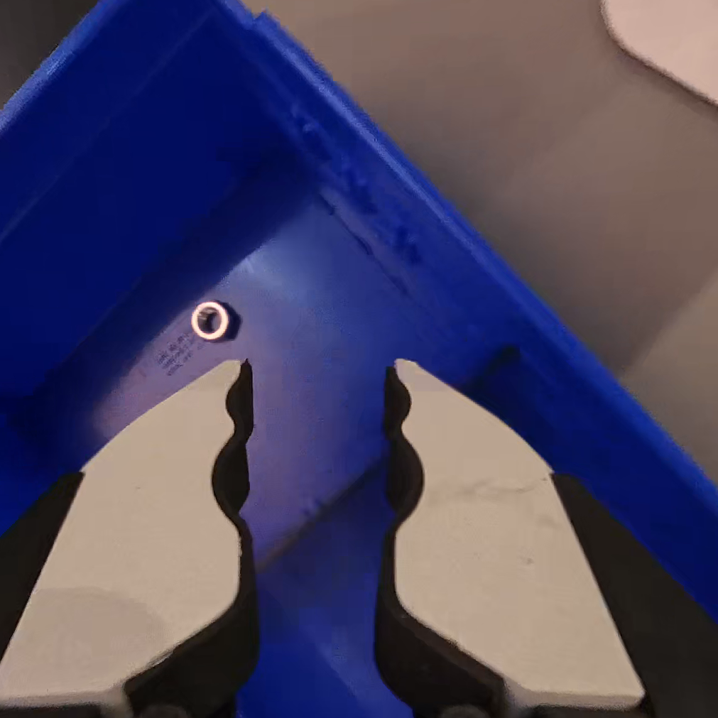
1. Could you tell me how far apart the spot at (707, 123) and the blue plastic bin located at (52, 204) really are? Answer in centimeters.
Best guess: 24.5 centimetres.
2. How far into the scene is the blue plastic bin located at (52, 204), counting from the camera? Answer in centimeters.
Roughly 19.5 centimetres from the viewpoint.
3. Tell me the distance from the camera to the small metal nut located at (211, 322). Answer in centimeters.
Its depth is about 25.7 centimetres.
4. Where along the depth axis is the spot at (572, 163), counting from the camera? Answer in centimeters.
Around 24.6 centimetres.
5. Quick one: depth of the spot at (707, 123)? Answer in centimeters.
Close to 24.1 centimetres.
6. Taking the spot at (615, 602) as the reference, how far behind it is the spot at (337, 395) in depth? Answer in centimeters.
By about 17.8 centimetres.
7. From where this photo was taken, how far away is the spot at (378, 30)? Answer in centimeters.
25.8 centimetres, roughly.
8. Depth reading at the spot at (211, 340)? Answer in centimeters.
25.6 centimetres or so.
